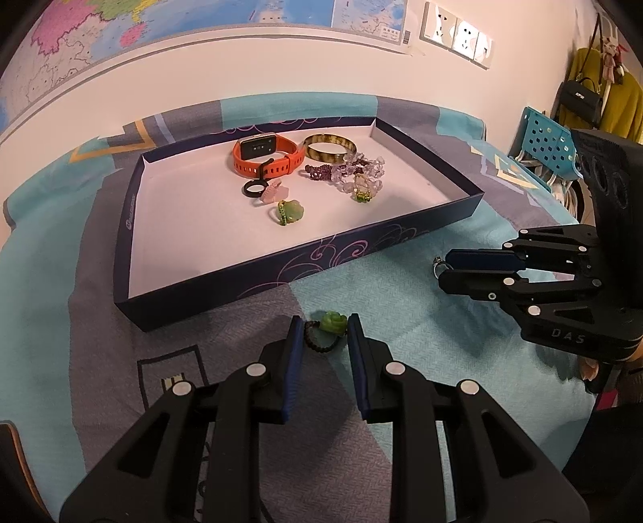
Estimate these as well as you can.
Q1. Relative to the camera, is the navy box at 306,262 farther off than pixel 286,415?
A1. Yep

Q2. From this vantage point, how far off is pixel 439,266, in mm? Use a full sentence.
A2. The distance from the camera to pixel 439,266 is 170mm.

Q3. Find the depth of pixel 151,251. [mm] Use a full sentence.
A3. Looking through the camera, pixel 151,251 is about 147mm away.

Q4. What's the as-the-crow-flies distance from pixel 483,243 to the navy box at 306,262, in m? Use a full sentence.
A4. distance from pixel 483,243 to the navy box at 306,262 is roughly 0.169m

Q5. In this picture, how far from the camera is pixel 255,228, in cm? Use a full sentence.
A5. The z-distance from the camera to pixel 255,228 is 17.2cm.

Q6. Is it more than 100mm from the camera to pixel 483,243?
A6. Yep

